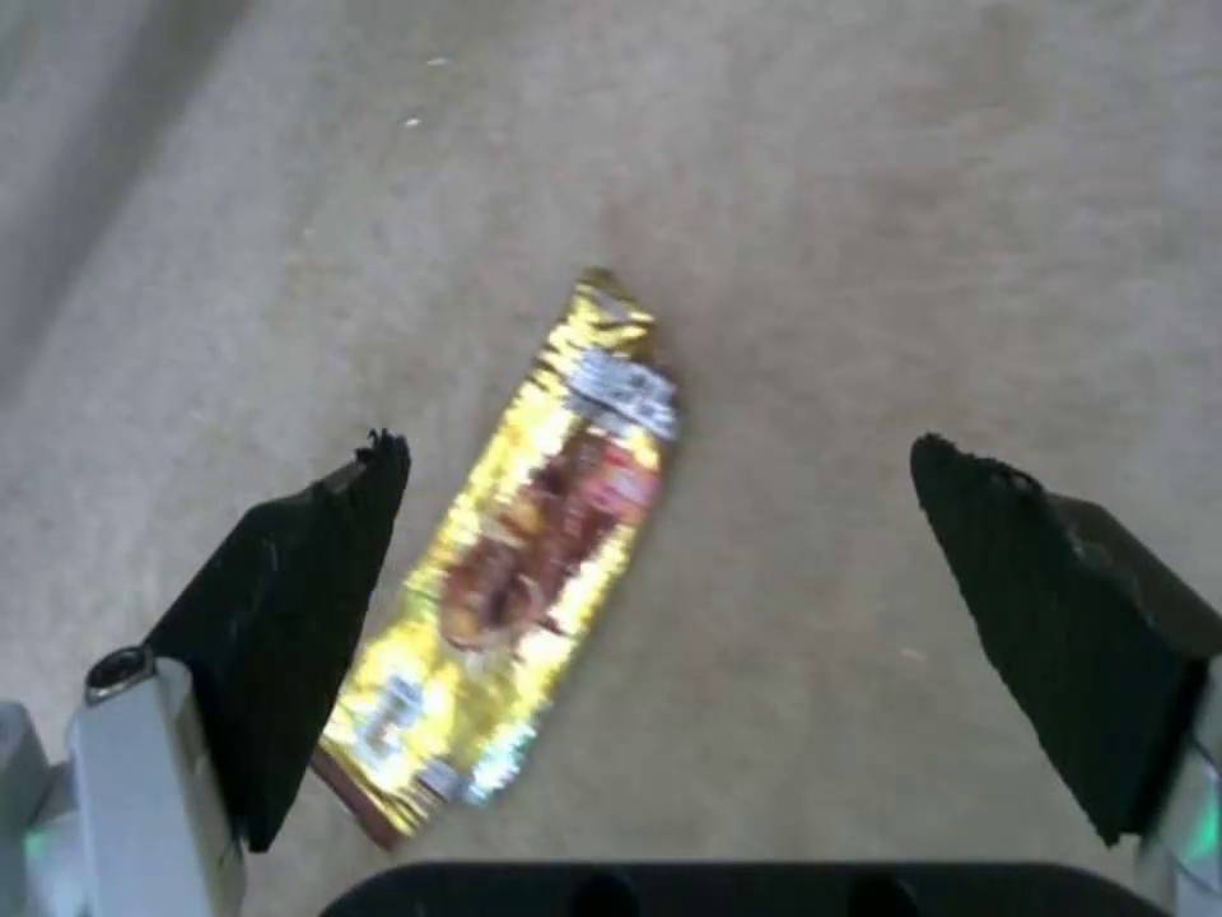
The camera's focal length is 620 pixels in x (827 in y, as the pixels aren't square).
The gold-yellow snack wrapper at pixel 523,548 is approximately 76 mm in width.
